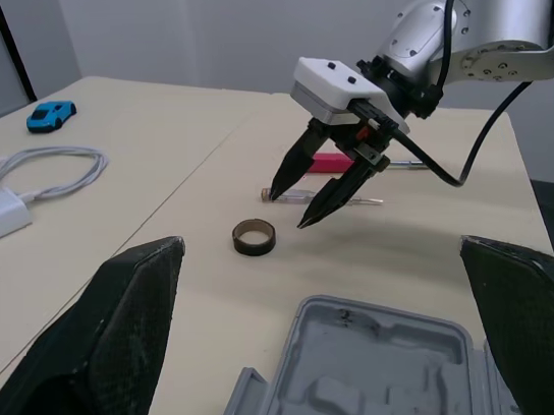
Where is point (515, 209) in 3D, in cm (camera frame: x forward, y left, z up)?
(40.6, -24.8, -0.2)

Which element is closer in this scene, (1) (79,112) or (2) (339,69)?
(2) (339,69)

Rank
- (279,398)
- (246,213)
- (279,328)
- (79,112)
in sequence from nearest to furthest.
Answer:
(279,398)
(279,328)
(246,213)
(79,112)

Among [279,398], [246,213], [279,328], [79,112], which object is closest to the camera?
[279,398]

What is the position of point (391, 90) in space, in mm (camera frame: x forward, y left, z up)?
(289, -83, 85)

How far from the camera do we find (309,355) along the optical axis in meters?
0.272

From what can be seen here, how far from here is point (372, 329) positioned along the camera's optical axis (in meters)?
0.284

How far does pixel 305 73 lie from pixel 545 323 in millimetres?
221

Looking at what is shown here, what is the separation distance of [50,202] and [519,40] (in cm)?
48.1

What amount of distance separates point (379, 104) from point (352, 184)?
74mm

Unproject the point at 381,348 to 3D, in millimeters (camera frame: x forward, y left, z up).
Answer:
(274, -72, -98)

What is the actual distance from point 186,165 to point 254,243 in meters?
0.188

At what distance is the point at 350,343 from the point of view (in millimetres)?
277

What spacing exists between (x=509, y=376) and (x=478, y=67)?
266mm

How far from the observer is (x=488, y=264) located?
0.086 meters

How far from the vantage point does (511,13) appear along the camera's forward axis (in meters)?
0.258

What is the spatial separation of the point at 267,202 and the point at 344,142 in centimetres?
15.7

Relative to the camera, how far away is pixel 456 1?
0.279 meters

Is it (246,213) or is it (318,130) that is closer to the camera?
(318,130)

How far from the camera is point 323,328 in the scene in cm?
28.9

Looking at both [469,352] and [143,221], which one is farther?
[143,221]

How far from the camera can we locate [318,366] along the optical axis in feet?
0.869

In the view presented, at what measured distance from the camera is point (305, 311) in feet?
0.956
